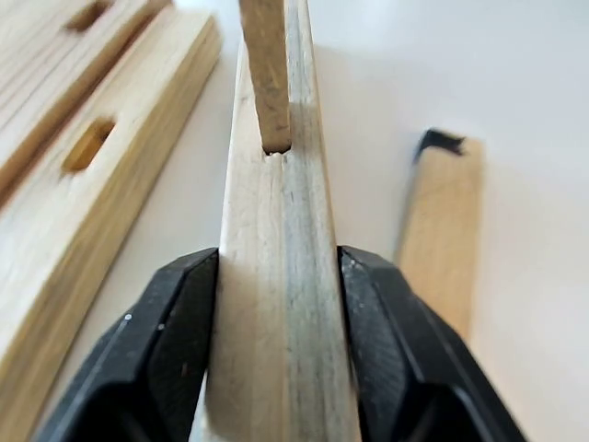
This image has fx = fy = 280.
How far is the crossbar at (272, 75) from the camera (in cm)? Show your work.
Actual size ≈ 1.1 cm
Edges: (252, 77), (287, 75)
Apparent size = √((287 - 252)² + (77 - 75)²) = 35 px
Depth = focal length × actual size / apparent size = 280 × 1.1 / 35 = 8.8 cm
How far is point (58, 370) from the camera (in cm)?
9.9
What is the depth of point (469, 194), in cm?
12.2
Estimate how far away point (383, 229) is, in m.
0.12
